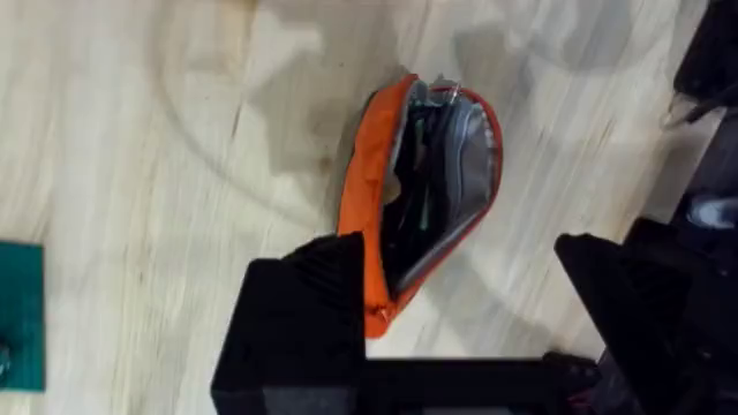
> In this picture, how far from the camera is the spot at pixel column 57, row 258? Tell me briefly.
Looks like 380 mm.
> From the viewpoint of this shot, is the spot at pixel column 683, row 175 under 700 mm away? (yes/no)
Yes.
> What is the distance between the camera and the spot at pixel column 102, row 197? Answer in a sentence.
That's 368 mm.
